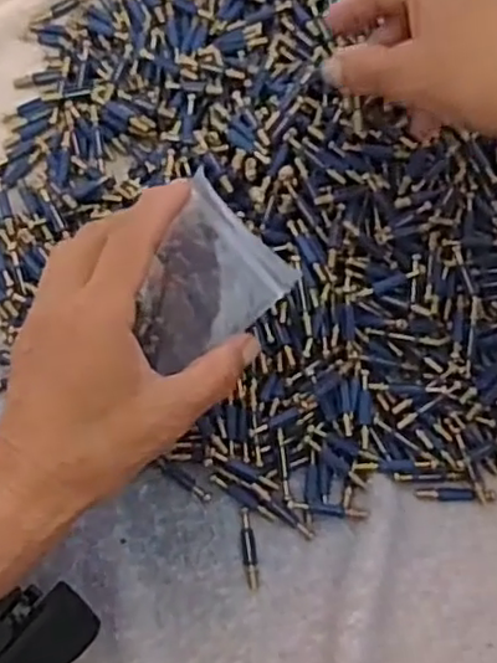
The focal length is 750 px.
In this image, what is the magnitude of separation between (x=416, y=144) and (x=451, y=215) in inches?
1.75

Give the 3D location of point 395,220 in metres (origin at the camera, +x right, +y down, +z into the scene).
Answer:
(0.078, -0.057, 0.410)

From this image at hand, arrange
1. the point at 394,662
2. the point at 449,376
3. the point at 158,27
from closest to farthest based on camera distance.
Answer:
the point at 394,662 → the point at 449,376 → the point at 158,27

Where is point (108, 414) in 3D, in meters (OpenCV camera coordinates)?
(-0.056, 0.034, 0.301)

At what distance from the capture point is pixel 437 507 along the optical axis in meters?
0.375

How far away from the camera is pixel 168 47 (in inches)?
18.34

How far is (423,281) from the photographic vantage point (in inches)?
15.78

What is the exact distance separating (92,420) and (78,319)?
0.040 m

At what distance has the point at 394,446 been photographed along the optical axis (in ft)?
1.256

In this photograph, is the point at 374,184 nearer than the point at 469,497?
No

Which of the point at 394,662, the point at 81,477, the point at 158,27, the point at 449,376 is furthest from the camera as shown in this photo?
the point at 158,27

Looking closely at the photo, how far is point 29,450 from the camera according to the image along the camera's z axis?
0.295m

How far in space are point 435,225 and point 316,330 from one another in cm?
8.9

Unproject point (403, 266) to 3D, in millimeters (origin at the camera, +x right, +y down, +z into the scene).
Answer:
(82, -33, 406)

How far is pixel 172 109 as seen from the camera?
44.5 cm

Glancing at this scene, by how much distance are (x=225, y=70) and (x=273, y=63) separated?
0.092ft

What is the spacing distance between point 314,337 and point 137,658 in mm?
182

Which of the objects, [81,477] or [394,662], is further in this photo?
[394,662]

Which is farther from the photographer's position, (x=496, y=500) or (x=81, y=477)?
(x=496, y=500)

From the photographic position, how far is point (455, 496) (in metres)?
0.374

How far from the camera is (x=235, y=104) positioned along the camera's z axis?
1.394 feet

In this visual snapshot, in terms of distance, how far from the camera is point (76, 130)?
1.463 ft

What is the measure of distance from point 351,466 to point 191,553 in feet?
0.299
